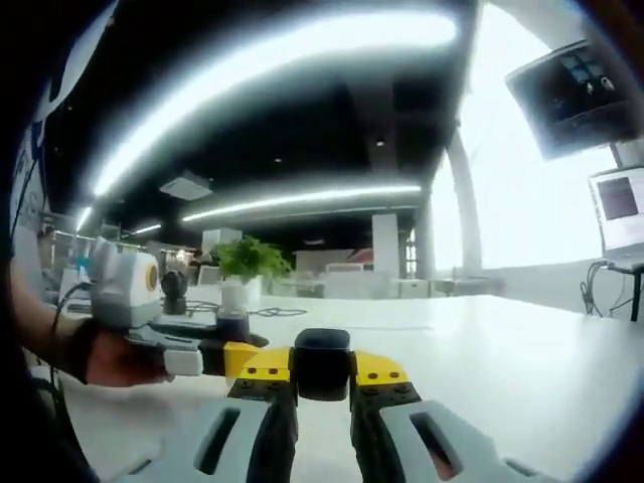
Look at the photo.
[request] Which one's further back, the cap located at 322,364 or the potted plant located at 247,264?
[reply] potted plant
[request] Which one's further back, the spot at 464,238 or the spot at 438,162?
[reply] spot at 438,162
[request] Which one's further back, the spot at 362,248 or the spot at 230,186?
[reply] spot at 362,248
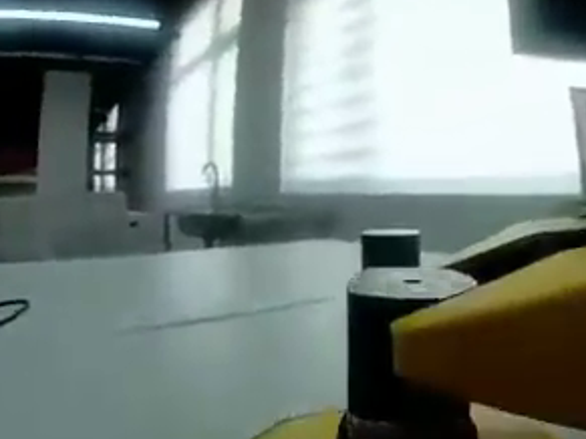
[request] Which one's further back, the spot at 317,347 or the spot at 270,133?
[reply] spot at 270,133
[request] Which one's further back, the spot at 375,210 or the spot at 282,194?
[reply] spot at 282,194
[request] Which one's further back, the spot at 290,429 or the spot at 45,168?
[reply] spot at 45,168
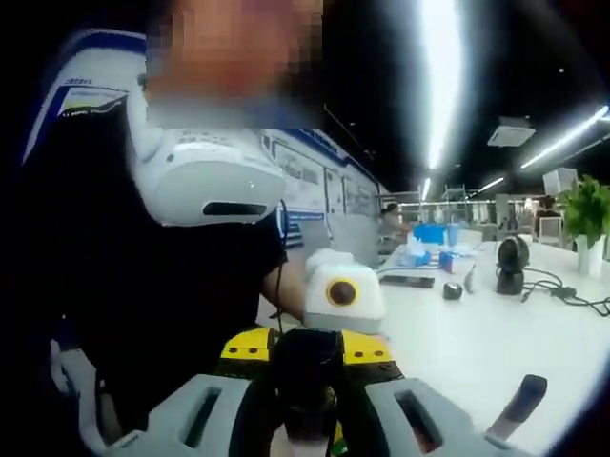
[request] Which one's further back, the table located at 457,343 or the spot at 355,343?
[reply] table located at 457,343
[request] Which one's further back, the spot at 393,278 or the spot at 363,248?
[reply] spot at 363,248
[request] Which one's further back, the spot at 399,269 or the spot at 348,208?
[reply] spot at 348,208
